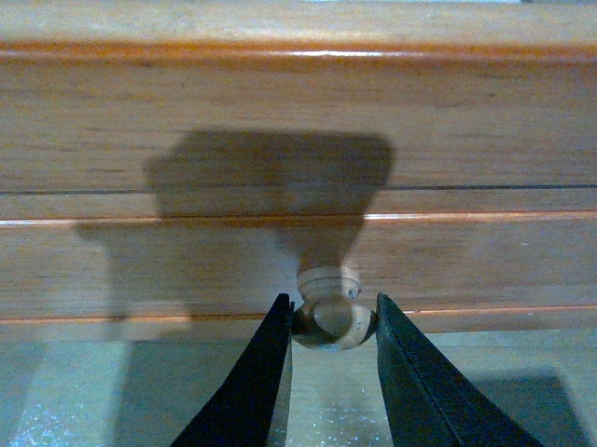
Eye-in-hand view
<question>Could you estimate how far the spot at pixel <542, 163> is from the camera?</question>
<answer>Maybe 7.0 cm.</answer>
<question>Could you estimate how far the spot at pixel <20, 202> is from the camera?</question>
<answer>Maybe 7.5 cm.</answer>
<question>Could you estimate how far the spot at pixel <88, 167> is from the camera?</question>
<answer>Maybe 6.7 cm.</answer>
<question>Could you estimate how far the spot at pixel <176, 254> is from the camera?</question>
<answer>Maybe 9.3 cm.</answer>
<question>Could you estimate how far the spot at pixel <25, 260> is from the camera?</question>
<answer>Maybe 9.4 cm.</answer>
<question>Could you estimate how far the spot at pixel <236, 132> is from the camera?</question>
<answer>Maybe 6.1 cm.</answer>
